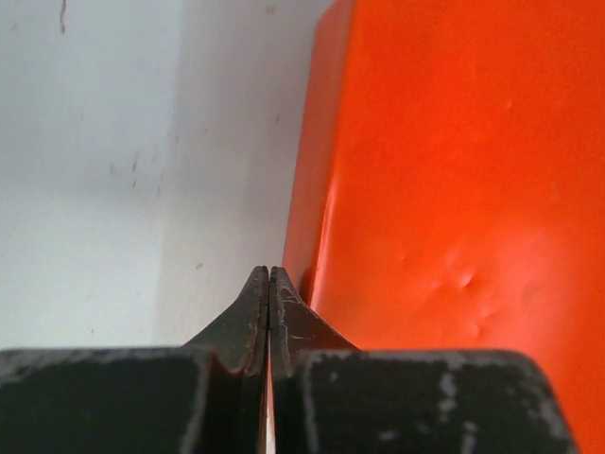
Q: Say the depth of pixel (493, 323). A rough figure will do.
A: ~163 mm.
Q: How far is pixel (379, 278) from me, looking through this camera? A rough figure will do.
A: ~149 mm.
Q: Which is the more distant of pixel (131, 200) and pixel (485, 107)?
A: Pixel (131, 200).
